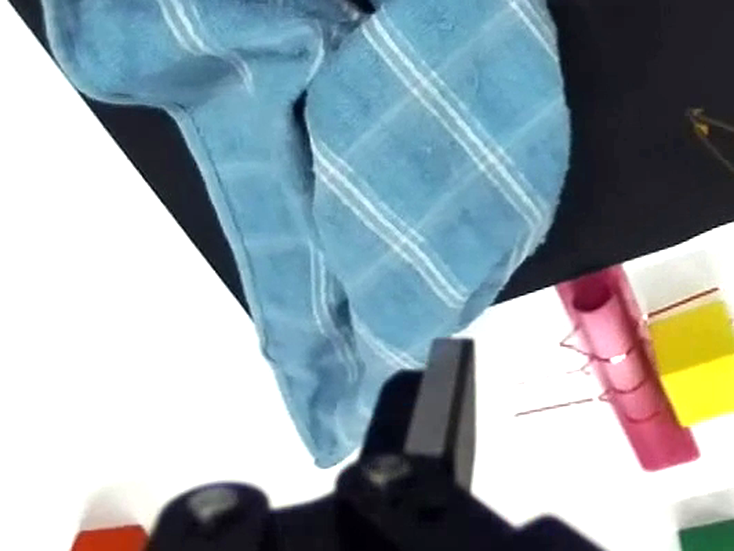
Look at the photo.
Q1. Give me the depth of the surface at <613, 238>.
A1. 542 mm

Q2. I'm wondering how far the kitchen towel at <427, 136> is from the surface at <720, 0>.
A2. 166 mm

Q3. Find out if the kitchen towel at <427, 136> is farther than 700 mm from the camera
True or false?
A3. false

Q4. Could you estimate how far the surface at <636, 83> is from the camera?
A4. 481 mm

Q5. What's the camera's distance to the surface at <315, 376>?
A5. 615 mm

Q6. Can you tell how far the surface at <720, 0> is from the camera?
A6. 449 mm

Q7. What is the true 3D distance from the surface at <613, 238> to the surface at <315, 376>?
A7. 208 mm

